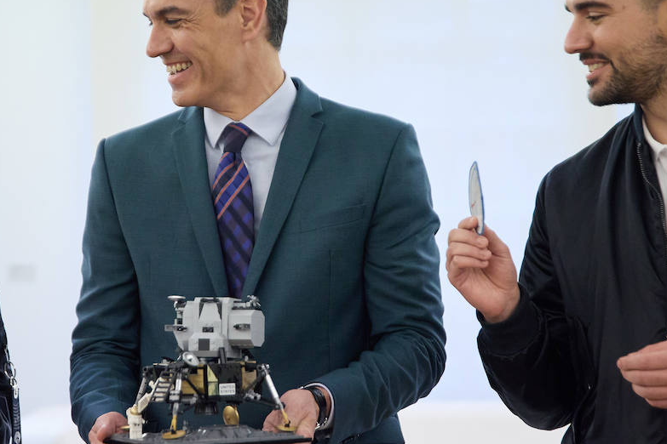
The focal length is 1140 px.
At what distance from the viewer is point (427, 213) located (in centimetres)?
237

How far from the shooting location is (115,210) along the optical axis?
2383mm

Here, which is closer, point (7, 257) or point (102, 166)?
point (102, 166)

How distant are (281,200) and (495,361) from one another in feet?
1.73

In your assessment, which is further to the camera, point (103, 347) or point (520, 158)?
point (520, 158)

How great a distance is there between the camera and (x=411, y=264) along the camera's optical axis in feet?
7.48

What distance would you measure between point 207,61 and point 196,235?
0.37 metres

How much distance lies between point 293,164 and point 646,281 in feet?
2.34

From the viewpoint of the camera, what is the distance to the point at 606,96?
230 centimetres

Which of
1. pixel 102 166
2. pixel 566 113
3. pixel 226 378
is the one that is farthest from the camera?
pixel 566 113

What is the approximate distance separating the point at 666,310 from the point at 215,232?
0.87 meters

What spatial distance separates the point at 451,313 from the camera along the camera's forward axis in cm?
582

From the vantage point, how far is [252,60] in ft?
7.91

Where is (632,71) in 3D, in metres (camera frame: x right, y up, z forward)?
(0.58, 0.29, 2.25)

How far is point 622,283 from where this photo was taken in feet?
7.21

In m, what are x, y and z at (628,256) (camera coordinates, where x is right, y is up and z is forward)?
(0.56, -0.06, 2.20)

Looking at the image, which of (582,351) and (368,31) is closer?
(582,351)

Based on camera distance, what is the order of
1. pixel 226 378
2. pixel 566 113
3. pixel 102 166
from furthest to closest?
pixel 566 113 → pixel 102 166 → pixel 226 378

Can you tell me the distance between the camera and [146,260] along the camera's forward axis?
2306 millimetres

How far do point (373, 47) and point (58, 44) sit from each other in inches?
64.6

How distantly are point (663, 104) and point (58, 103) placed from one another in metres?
4.19

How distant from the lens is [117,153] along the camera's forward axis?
2.42 metres

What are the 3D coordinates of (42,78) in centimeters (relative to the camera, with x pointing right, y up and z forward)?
(-152, 75, 588)
